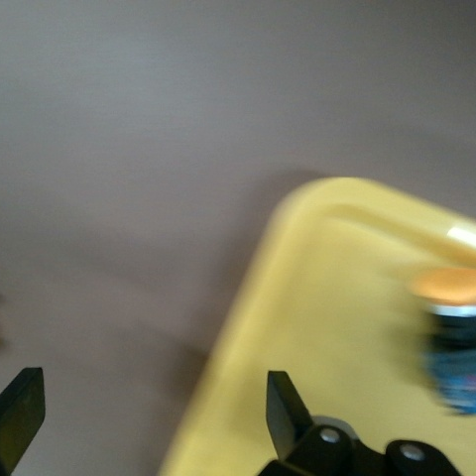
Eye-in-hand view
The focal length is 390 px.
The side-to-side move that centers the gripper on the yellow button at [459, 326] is 0.165 m to the right.
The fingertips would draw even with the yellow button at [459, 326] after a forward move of 0.048 m.
